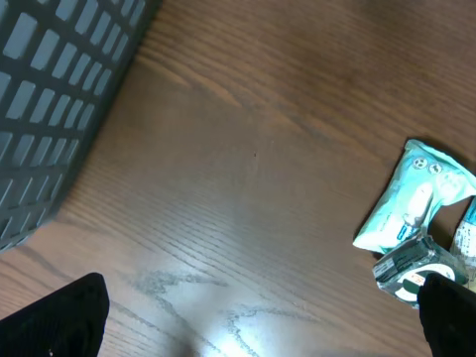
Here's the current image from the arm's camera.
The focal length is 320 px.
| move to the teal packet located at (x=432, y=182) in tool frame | 17 cm to the right, 7 cm down and 21 cm forward |
